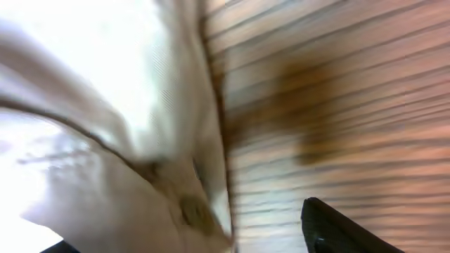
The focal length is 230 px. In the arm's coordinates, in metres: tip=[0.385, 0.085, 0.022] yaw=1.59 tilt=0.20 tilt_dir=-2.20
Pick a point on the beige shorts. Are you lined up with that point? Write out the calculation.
Beige shorts: at (105, 126)
Spot straight below the gripper: (232, 173)
Offset right in the picture ~ -0.068 m
Offset up in the picture ~ 0.025 m
Picture right, in the arm's axes = (cos(yaw), sin(yaw)) = (cos(1.59), sin(1.59)) = (-0.019, 1.000)
Picture up, in the arm's axes = (-sin(yaw), cos(yaw)) = (-1.000, -0.019)
Move = offset right * picture right + offset up * picture up = -0.068 * (-0.019, 1.000) + 0.025 * (-1.000, -0.019) = (-0.024, -0.068) m
New position = tip + move = (0.385, 0.085) + (-0.024, -0.068) = (0.361, 0.017) m
Length of the move = sqrt((-0.024)**2 + (-0.068)**2) = 0.072 m
Lined up (within 0.02 m)? 0.072 >= 0.02, so no
